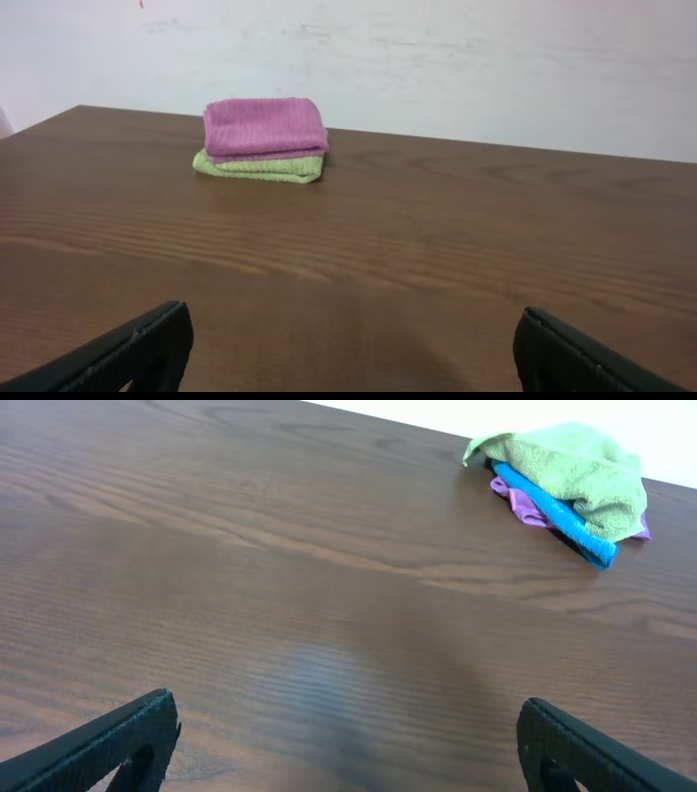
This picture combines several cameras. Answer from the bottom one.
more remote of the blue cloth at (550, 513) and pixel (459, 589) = The blue cloth at (550, 513).
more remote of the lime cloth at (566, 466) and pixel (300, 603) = The lime cloth at (566, 466).
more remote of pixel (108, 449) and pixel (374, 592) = Pixel (108, 449).
